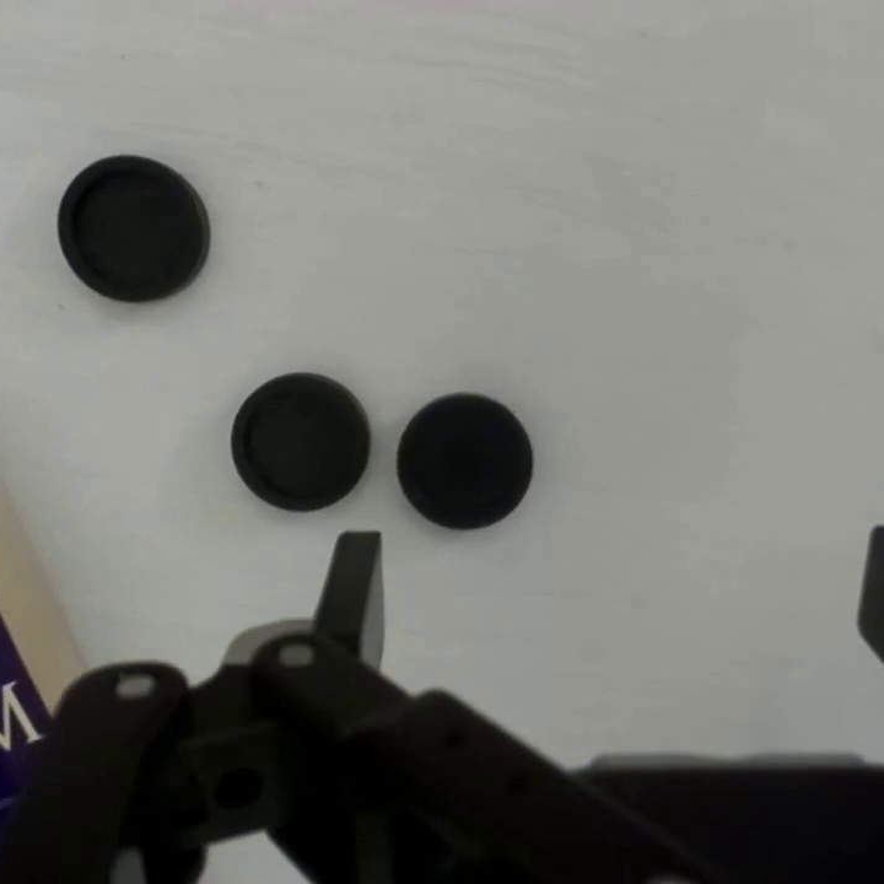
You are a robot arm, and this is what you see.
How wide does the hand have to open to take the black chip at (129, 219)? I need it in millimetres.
32 millimeters wide.
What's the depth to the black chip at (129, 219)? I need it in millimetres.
Close to 199 millimeters.
